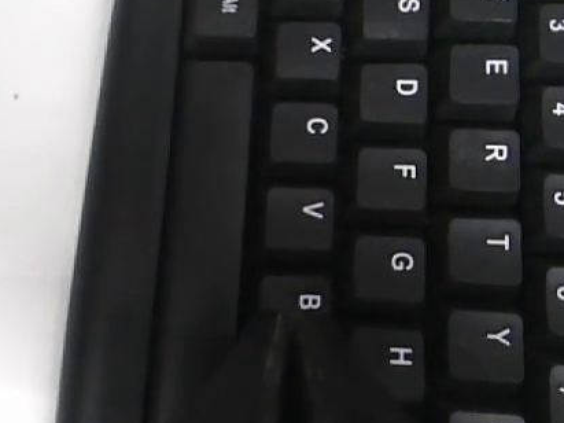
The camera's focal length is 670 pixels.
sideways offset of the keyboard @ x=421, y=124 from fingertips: right 2.9 cm
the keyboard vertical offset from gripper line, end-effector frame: up 3.9 cm
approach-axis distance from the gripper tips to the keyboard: 4.1 cm
